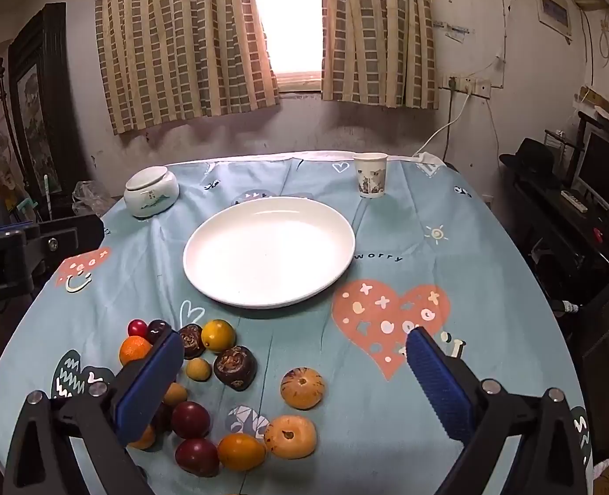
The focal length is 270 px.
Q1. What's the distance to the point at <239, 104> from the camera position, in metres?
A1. Around 0.961 metres.

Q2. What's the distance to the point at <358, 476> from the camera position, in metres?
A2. Around 0.171 metres.

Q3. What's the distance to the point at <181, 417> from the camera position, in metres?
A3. Around 0.192 metres.

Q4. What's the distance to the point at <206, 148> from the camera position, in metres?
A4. Around 1.196 metres.

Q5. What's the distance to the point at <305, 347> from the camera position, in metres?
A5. Around 0.285 metres.

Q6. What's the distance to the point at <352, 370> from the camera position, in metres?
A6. Around 0.260 metres.

